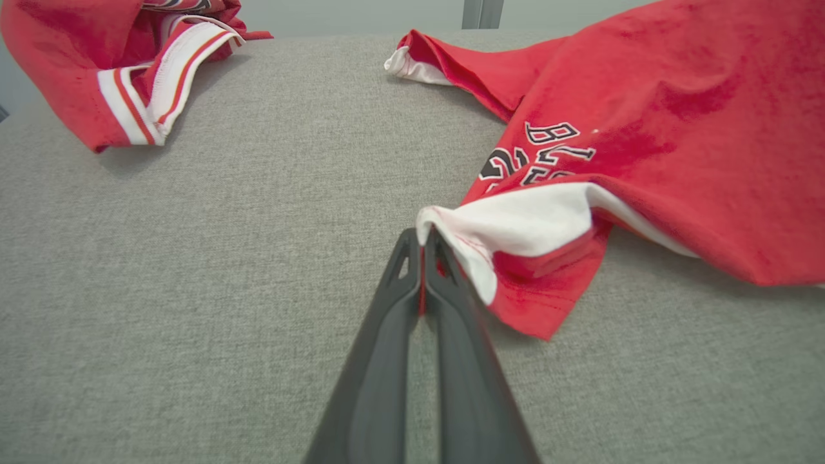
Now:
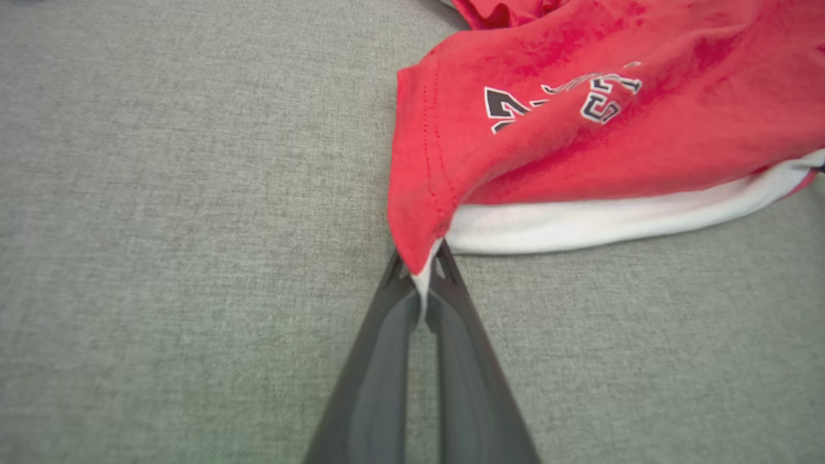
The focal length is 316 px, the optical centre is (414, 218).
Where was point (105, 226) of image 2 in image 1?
[241, 386]
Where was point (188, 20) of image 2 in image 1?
[261, 167]
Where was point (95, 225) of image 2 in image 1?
[233, 386]
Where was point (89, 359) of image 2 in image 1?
out of view
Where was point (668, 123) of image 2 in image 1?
[719, 188]
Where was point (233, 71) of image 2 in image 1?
[310, 213]
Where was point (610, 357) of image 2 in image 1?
[706, 446]
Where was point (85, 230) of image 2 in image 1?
[226, 392]
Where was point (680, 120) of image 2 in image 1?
[731, 182]
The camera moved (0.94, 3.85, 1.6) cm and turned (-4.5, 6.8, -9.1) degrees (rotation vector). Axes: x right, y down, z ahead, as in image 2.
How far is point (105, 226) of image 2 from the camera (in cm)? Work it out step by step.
Same point in image 1: (241, 386)
Lens distortion: too large to triangulate
Estimated depth ≈ 9.2 cm
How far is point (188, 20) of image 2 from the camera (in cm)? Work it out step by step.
Same point in image 1: (261, 167)
Lens distortion: too large to triangulate
Estimated depth ≈ 14.8 cm
